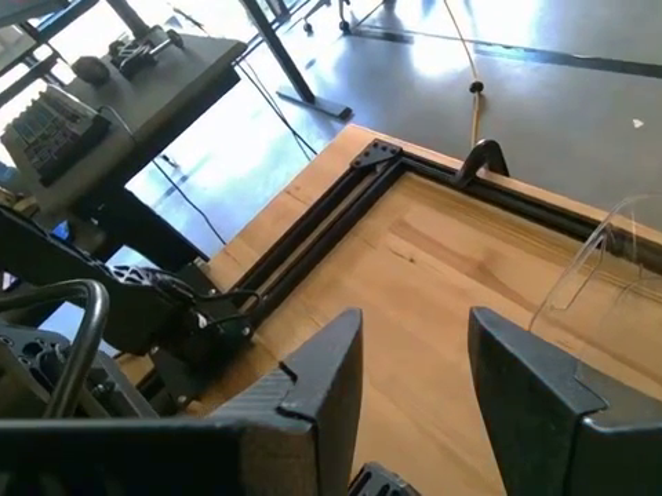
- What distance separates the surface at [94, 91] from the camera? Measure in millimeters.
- It's about 1053 mm away.
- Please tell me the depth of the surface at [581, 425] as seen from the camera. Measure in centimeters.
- 5.5 cm.
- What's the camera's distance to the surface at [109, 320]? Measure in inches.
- Around 18.5 in.
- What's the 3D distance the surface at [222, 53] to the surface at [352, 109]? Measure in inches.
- They're about 68.7 in apart.
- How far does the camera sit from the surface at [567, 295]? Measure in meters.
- I'd estimate 0.420 m.
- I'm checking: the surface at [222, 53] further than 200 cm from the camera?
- no
